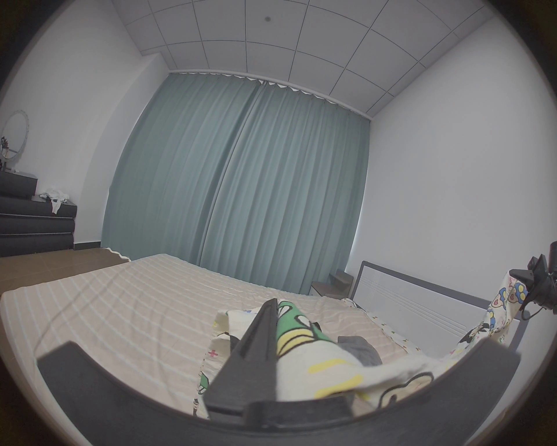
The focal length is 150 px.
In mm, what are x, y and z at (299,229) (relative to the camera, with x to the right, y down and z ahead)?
(233, 76, 1648)

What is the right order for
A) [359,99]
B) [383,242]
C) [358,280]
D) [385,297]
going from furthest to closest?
[359,99]
[358,280]
[383,242]
[385,297]

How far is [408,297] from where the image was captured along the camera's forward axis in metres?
0.752

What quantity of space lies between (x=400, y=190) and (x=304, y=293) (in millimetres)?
1519

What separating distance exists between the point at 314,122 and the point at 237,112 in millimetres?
997

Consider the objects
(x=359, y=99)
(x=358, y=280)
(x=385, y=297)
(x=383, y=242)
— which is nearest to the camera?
(x=385, y=297)

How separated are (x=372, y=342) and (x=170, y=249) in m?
1.986

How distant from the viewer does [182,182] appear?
1.509m

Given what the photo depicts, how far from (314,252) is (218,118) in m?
2.013

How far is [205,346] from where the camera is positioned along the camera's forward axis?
46.2 centimetres

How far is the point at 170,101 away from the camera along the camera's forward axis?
1.480 metres

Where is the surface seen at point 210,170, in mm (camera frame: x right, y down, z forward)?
(-760, -585, 1542)

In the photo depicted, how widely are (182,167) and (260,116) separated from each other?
1132 millimetres

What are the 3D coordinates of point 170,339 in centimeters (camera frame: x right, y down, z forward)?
(-42.9, 46.1, 41.9)

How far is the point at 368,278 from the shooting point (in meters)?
1.246

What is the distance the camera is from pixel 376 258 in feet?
4.122

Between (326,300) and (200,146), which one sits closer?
(326,300)

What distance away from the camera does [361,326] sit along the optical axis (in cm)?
73.5

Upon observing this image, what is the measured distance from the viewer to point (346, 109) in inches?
69.94

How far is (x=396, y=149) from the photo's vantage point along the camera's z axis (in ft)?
4.086

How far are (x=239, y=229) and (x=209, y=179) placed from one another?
0.649 m

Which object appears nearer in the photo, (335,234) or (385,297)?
(385,297)

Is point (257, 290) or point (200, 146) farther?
point (200, 146)
